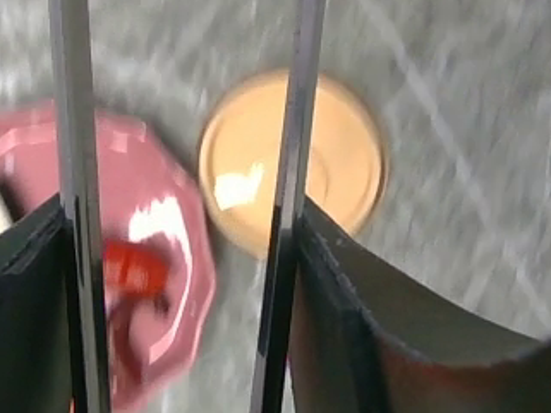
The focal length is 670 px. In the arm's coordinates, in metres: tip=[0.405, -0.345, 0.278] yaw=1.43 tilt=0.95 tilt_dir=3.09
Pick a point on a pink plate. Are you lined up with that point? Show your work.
Pink plate: at (150, 199)
Spot straight below the gripper: (263, 174)
Error right in the picture: about -0.069 m
Error up in the picture: about -0.016 m
Picture right, in the arm's axes = (cos(yaw), sin(yaw)) = (cos(1.43), sin(1.43)) = (0.140, 0.990)
Picture up, in the arm's axes = (-sin(yaw), cos(yaw)) = (-0.990, 0.140)
Move = error right * picture right + error up * picture up = -0.069 * (0.140, 0.990) + (-0.016) * (-0.990, 0.140) = (0.006, -0.071) m
New position = tip + move = (0.405, -0.345) + (0.006, -0.071) = (0.411, -0.416) m
Length of the move = sqrt(0.006^2 + (-0.071)^2) = 0.071 m
Lined up (within 0.02 m)? 0.071 >= 0.02, so no
